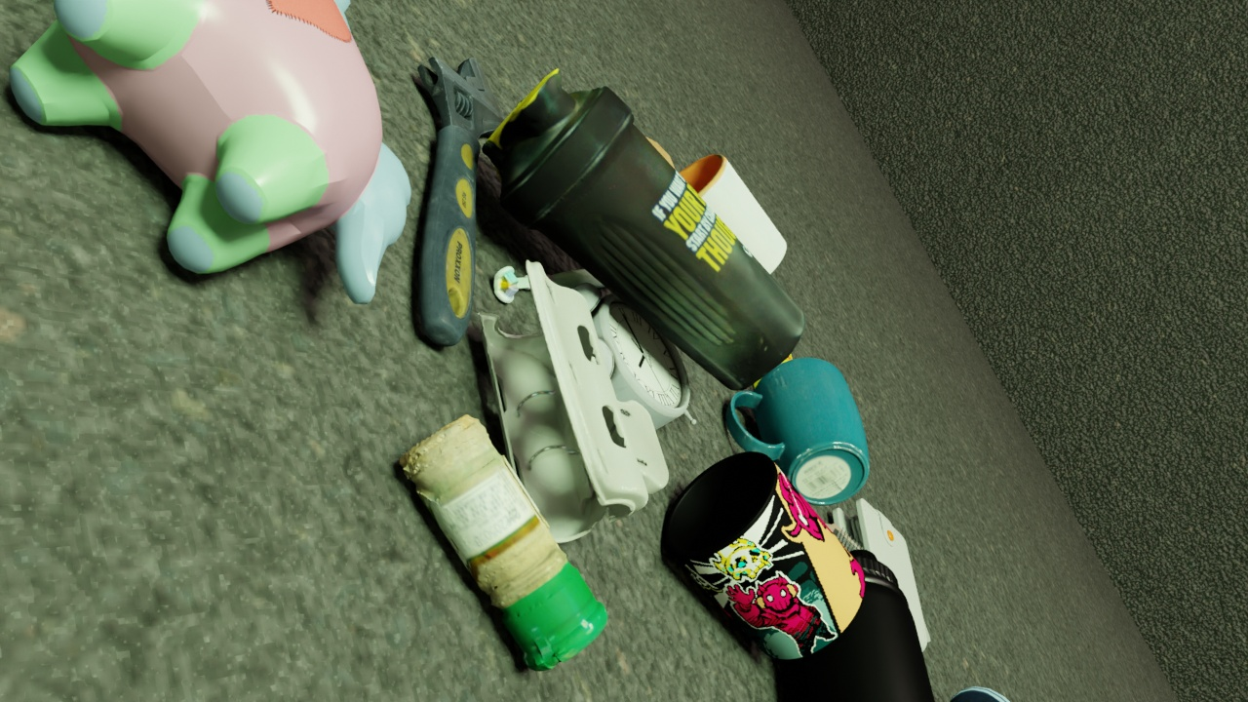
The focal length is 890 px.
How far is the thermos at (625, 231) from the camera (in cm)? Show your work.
Opposite edges: (517, 106), (776, 367)
Physical span across the view: about 22.8 cm
Span in the image = sqrt((776 - 517)^2 + (367 - 106)^2) = 368 px
Depth = focal length * physical span / span in the image = 890 * 22.8 / 368 = 55.1 cm
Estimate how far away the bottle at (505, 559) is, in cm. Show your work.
Opposite edges: (434, 433), (576, 655)
Physical span across the view: about 11.4 cm
Span in the image = sqrt((576 - 434)^2 + (655 - 433)^2) = 264 px
Depth = focal length * physical span / span in the image = 890 * 11.4 / 264 = 38.4 cm
